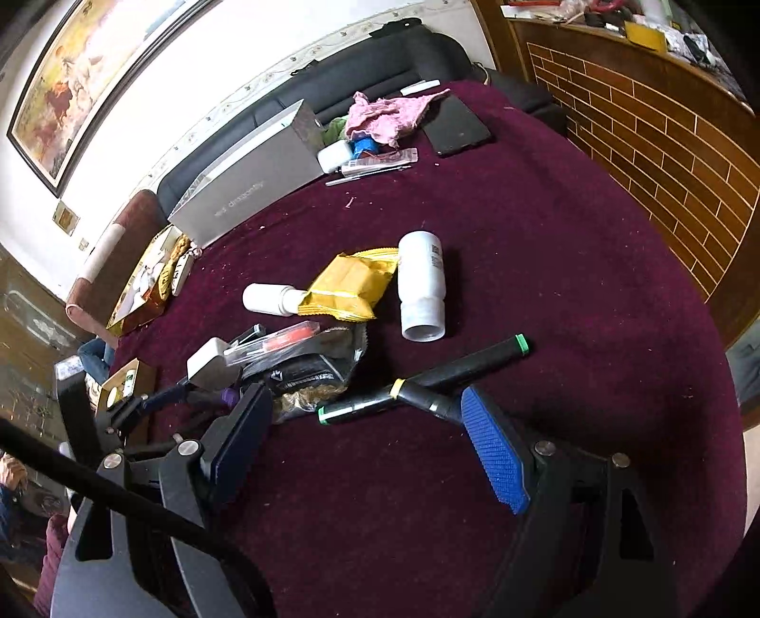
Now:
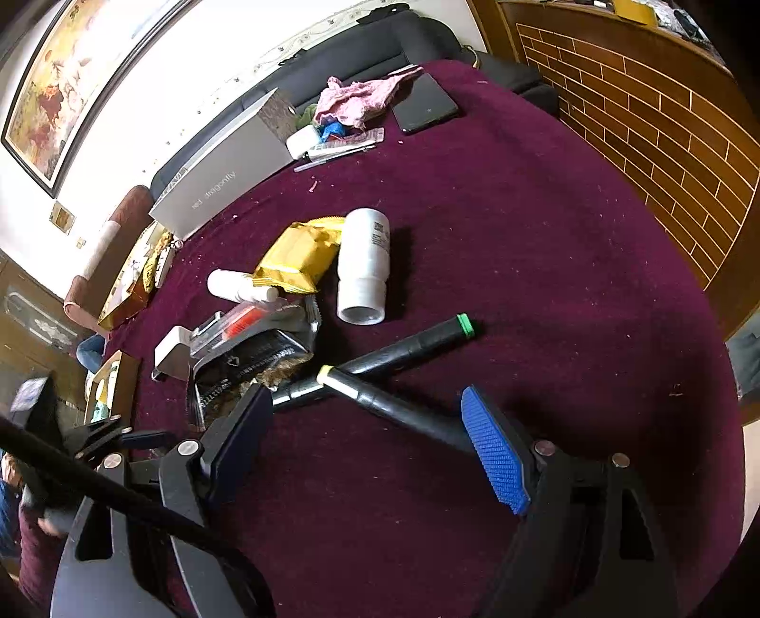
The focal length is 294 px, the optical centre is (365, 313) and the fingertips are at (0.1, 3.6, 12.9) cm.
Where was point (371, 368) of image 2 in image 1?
[439, 381]
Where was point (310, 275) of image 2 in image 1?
[368, 301]
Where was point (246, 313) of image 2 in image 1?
[294, 329]
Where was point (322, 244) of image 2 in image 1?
[377, 271]
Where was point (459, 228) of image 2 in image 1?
[502, 251]
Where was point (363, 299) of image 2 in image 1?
[427, 318]
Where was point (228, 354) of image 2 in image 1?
[272, 369]
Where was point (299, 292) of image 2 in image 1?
[354, 319]
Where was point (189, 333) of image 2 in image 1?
[226, 345]
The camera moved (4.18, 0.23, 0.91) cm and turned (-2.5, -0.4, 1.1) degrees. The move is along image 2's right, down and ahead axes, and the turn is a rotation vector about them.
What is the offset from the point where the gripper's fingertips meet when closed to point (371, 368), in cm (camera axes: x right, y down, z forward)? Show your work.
In image 1: (439, 381)
Lens distortion: small
With the camera's turn undone = (439, 381) rotated by (2.5, 0.4, -1.1) degrees = (442, 366)
Disparity in x = 442 - 371 = 71 px
Pixels from centre = 442 - 365 = 77 px
Depth = (focal length * move right - pixels from centre * move ahead) / disparity = (294 * 4.18 - 77 * 0.91) / 71 = (1228.92 - 70.07) / 71 = 1158.85 / 71 = 16.3 cm
Right of the camera = (x - centre x) * depth / focal length = (371 - 365) * 16.3 / 294 = 0.3 cm
Down from the camera = (y - centre y) * depth / focal length = (368 - 313) * 16.3 / 294 = 3.0 cm
Offset = (right, down, depth) - fingertips = (0.3, 3.0, 16.3) - (0.1, 3.6, 12.9) = (0.2, -0.6, 3.4) cm
Between the fingers? no
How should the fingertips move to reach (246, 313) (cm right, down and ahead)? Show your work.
In image 1: (294, 329)
Lens distortion: too large to triangulate
Depth: about 23.0 cm
Right of the camera: about -9.8 cm
Down from the camera: about 0.1 cm
Offset = (right, down, depth) - fingertips = (-9.8, 0.1, 23.0) - (0.1, 3.6, 12.9) = (-9.9, -3.5, 10.1) cm
Between the fingers? no
